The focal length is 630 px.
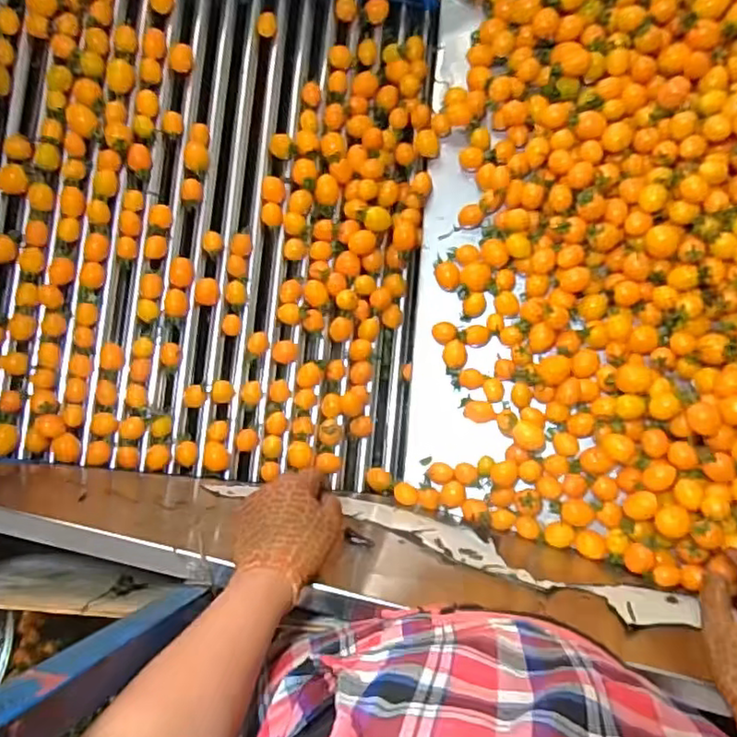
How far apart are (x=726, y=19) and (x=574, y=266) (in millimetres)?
290

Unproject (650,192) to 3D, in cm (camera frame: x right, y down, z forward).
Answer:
(27.7, -17.3, 64.8)

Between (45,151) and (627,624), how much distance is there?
73.8 cm

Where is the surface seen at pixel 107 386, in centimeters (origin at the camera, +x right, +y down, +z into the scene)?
(-28.8, 2.1, 67.4)

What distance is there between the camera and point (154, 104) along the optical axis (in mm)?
716

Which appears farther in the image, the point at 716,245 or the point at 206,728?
the point at 716,245

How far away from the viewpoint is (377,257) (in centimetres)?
77.2

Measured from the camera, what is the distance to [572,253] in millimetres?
674

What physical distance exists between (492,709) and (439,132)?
65.1 centimetres

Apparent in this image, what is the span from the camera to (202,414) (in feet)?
2.306

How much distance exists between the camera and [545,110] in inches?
27.87

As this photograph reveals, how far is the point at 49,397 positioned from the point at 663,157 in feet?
2.253

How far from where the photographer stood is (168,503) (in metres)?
0.685

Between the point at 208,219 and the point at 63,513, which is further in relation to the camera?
the point at 208,219

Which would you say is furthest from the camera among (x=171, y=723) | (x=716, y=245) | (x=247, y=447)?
(x=247, y=447)

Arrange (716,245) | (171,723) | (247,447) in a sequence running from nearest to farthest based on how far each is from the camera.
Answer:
(171,723)
(716,245)
(247,447)

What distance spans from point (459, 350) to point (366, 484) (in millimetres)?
194

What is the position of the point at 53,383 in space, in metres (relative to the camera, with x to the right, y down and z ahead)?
(-0.339, 0.016, 0.656)

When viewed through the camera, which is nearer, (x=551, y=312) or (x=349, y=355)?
(x=551, y=312)

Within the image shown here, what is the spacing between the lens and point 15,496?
63.5cm

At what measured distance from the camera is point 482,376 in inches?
26.90

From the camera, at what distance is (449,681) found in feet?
0.865

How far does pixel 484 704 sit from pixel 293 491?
11.06 inches
